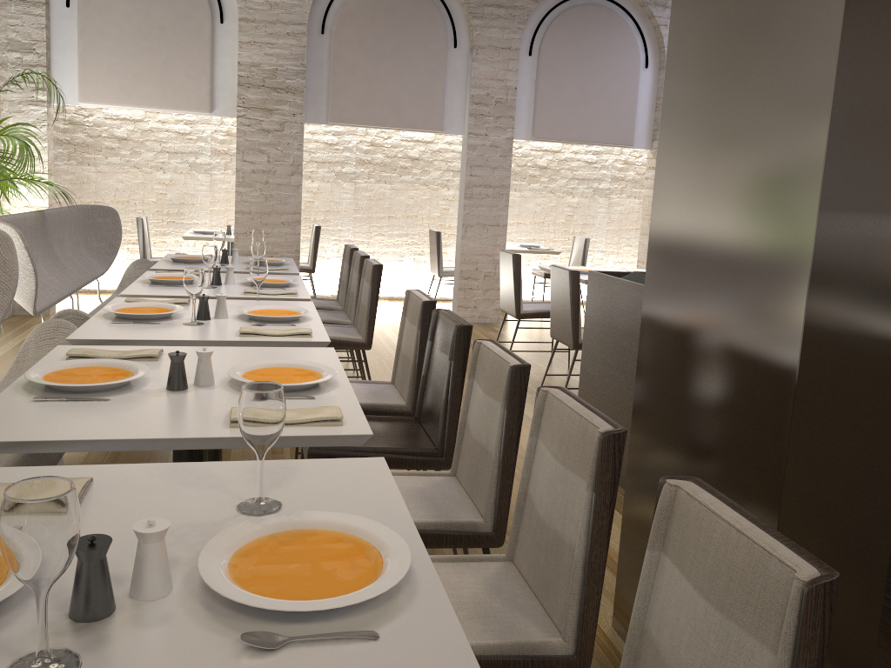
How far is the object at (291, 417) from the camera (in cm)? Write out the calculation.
Endpoints: (230, 416), (342, 415)
Physical size ≈ 28.7 cm
Size in pixels = √((342 - 230)² + (416 - 415)²) = 112 px
Focal length ≈ 770 px
Depth = focal length × physical size / size in pixels = 770 × 28.7 / 112 = 197.3 cm
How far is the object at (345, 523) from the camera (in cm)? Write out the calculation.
Endpoints: (198, 560), (411, 560)
Physical size ≈ 32.8 cm
Size in pixels = 411 - 198 = 213 px
Depth = focal length × physical size / size in pixels = 770 × 32.8 / 213 = 118.6 cm
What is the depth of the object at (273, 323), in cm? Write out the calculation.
Endpoints: (251, 324), (295, 324)
Physical size ≈ 18.2 cm
Size in pixels = 295 - 251 = 44 px
Depth = focal length × physical size / size in pixels = 770 × 18.2 / 44 = 318.5 cm
